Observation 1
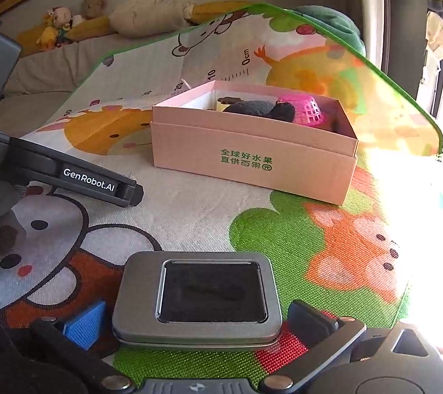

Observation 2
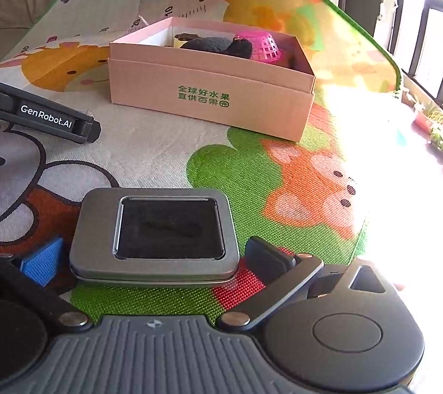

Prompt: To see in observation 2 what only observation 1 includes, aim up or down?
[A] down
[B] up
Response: [B]

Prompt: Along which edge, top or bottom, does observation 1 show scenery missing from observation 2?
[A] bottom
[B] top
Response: [B]

